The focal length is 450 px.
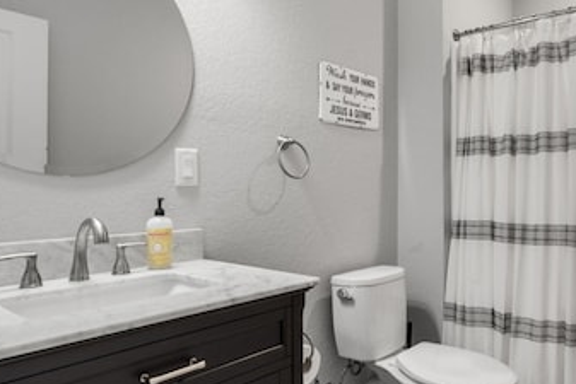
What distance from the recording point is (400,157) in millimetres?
2169

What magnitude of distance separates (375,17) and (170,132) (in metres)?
1.16

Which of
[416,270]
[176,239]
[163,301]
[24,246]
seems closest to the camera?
[163,301]

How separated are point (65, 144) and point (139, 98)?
0.23 metres

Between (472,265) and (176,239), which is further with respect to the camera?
(472,265)

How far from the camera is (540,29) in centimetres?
168

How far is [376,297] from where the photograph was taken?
1.78 m

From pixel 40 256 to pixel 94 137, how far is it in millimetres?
336

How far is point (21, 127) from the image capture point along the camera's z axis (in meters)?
1.27

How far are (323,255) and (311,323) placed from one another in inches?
11.0

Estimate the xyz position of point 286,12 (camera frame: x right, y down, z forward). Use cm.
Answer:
(1, -69, 175)

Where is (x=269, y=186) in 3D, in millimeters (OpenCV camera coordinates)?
(-48, -20, 1708)

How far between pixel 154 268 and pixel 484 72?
154 centimetres

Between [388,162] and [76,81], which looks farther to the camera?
[388,162]

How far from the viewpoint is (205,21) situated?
154 cm

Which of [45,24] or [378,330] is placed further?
[378,330]

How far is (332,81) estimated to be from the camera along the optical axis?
1.89 m

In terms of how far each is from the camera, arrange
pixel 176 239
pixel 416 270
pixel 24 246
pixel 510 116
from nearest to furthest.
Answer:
pixel 24 246
pixel 176 239
pixel 510 116
pixel 416 270

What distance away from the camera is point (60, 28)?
133 centimetres

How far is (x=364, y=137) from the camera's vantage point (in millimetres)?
2026

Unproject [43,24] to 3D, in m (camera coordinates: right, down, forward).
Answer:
(-0.60, -0.43, 1.30)

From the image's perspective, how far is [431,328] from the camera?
2036mm

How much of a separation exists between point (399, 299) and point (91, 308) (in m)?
1.16
